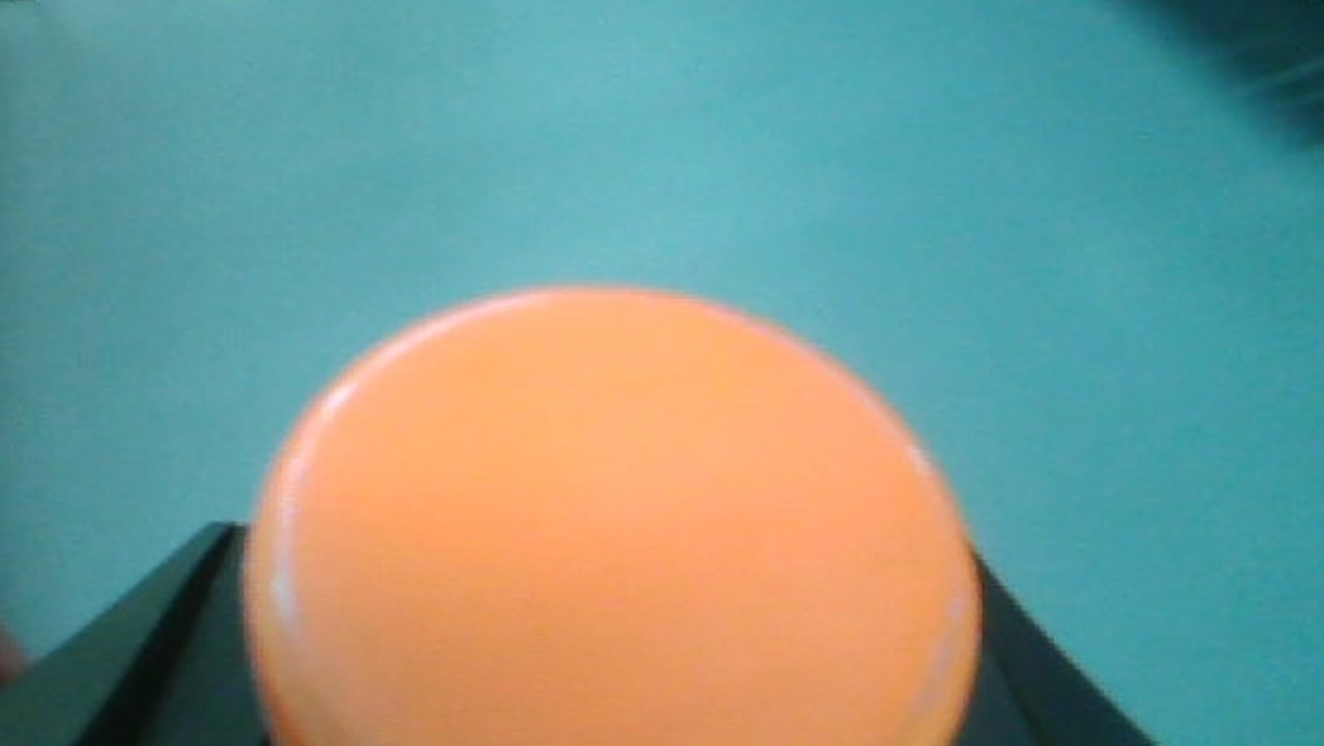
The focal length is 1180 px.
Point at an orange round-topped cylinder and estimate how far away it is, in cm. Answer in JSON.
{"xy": [617, 608], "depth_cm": 8.6}
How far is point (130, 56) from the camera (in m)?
1.87
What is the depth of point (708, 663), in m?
0.08
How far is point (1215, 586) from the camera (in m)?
1.15
